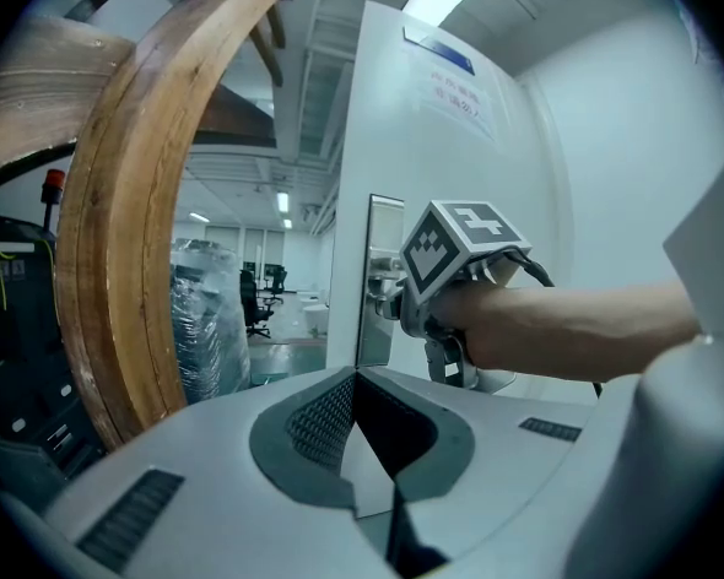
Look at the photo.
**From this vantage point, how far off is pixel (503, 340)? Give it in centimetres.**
Maybe 12.7 centimetres.

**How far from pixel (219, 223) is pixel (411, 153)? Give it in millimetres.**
About 4903 millimetres apart.

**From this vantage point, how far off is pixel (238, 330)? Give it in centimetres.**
Close to 89.2 centimetres.

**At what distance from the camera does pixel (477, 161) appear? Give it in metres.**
About 0.378 metres.

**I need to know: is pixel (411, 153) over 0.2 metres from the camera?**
yes

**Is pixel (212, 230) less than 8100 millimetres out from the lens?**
yes

